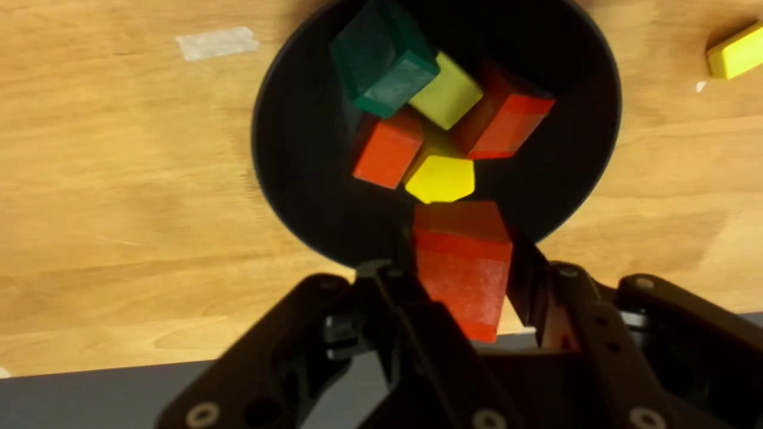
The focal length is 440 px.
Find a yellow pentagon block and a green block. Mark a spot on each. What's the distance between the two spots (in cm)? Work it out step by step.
Yellow pentagon block: at (438, 180), depth ~ 24.5 cm
Green block: at (382, 55), depth ~ 19.4 cm
Difference in the image plane ~ 6.0 cm
Depth difference = 24.5 - 19.4 = 5.1 cm
Distance = sqrt(difference in the image plane**2 + depth difference**2) = sqrt(6.0**2 + 5.1**2) = 7.9 cm
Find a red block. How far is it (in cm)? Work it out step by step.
Position in the image: (493, 128)
Edges: (476, 158), (521, 79)
Size in the image = sqrt((521 - 476)**2 + (158 - 79)**2) = 91 px
Physical size ~ 4.6 cm
Depth = focal length * physical size / size in the image = 440 * 4.6 / 91 = 22.2 cm
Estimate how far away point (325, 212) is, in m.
0.26
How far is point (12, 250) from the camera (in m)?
0.33
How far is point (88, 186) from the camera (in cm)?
29.1
